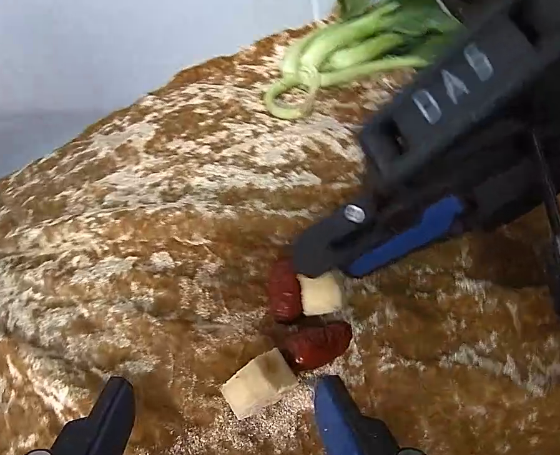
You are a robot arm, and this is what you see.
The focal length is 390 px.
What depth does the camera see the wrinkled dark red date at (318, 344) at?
0.145 m

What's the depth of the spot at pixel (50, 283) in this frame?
0.166 m

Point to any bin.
Not in view

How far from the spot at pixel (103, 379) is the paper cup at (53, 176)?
Not in view

